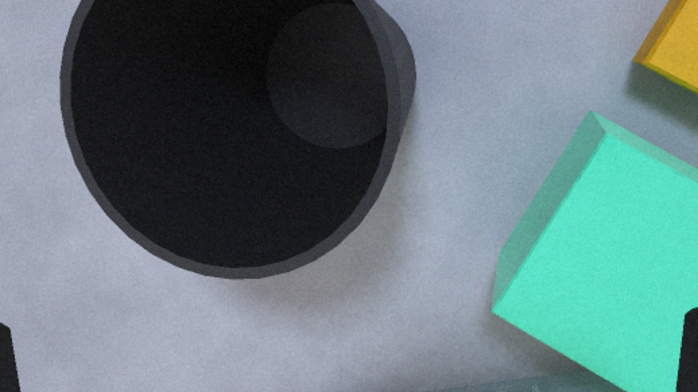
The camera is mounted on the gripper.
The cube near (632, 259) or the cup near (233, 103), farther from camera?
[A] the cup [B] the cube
A
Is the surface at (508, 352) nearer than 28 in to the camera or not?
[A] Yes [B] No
A
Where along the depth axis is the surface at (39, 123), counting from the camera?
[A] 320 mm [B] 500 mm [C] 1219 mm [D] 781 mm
A
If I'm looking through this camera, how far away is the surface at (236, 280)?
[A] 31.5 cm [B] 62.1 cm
A
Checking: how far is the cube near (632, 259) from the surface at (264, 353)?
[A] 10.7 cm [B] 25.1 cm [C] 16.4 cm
C
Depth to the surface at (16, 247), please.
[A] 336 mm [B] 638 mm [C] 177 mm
A
